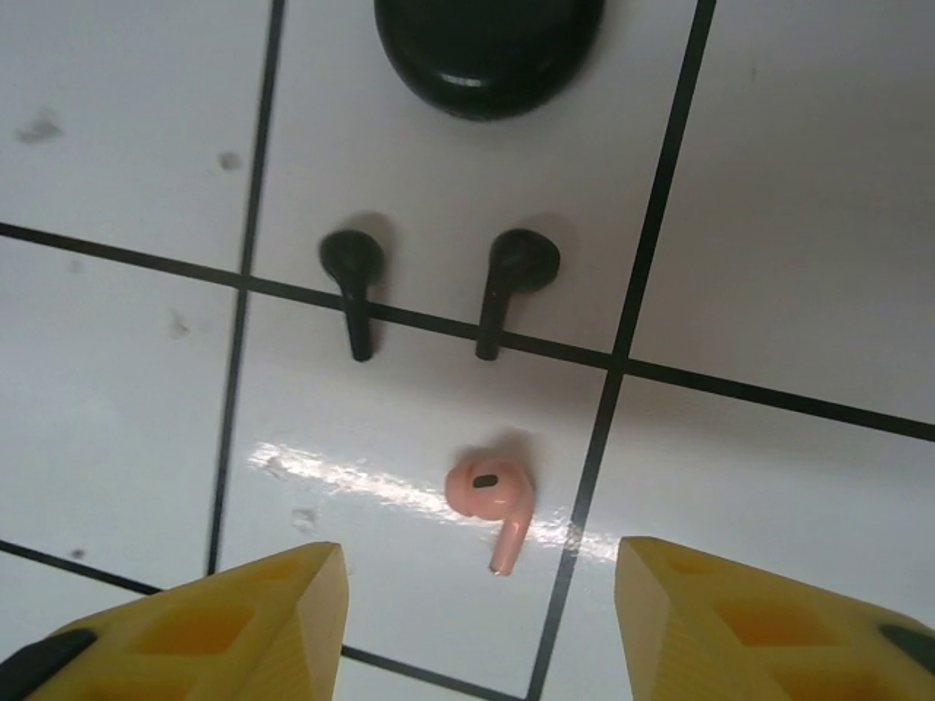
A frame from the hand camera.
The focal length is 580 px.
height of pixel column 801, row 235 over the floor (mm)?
0
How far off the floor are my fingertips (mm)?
57
